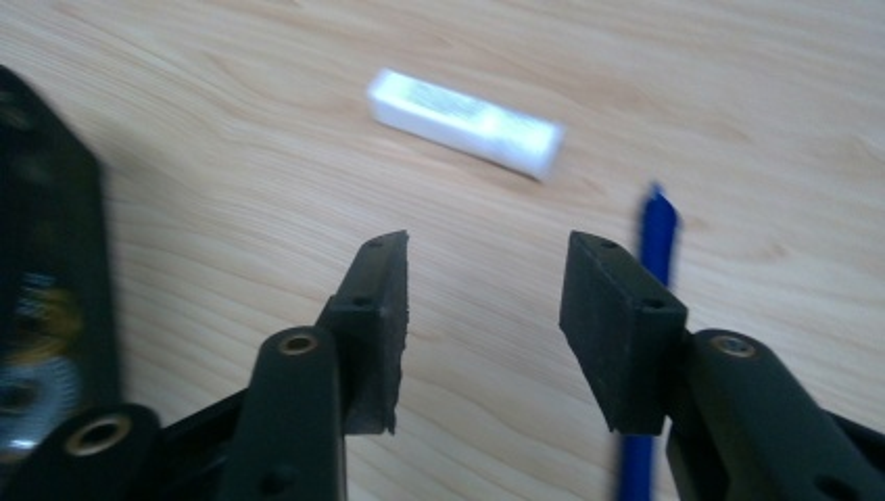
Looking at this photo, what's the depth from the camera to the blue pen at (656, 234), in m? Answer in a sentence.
Measured from the camera, the blue pen at (656, 234) is 0.188 m away.
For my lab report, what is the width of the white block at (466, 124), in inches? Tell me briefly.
The white block at (466, 124) measures 1.0 in across.
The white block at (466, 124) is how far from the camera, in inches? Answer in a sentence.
Relative to the camera, the white block at (466, 124) sits at a depth of 7.9 in.
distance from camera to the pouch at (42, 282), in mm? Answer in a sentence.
From the lens, the pouch at (42, 282) is about 166 mm away.
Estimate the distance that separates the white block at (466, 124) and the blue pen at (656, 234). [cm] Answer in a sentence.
The 3D distance between the white block at (466, 124) and the blue pen at (656, 234) comes to 9.4 cm.
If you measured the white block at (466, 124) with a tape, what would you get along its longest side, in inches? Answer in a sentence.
The estimate for the length of the white block at (466, 124) is 3.6 in.
